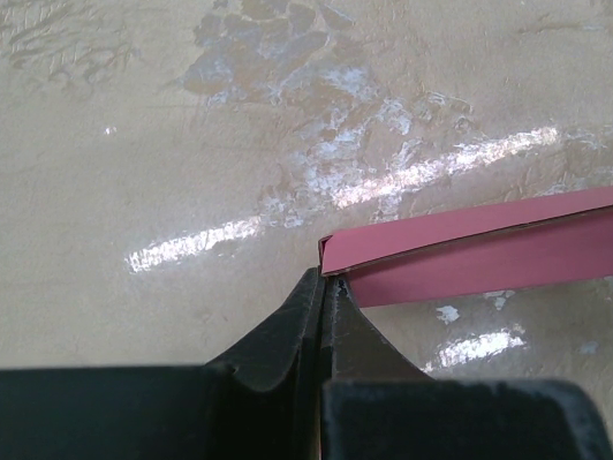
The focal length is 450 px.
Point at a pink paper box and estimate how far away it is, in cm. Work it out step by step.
Location: (596, 233)
Edges: (514, 201), (525, 286)
Span in the image = sqrt((525 - 514)**2 + (286 - 201)**2) = 86 px
Physical span ~ 2.8 cm
Distance from the camera = focal length * physical span / span in the image = 450 * 2.8 / 86 = 14.7 cm
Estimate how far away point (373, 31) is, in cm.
24.3
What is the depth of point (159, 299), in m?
0.23
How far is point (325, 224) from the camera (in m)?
0.23
